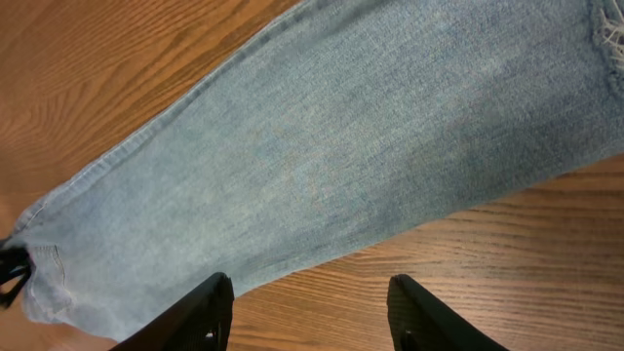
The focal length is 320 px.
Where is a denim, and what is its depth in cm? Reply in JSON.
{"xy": [393, 110], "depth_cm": 18.9}
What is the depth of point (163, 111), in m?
0.300
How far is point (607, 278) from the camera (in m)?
0.157
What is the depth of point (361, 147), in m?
0.206
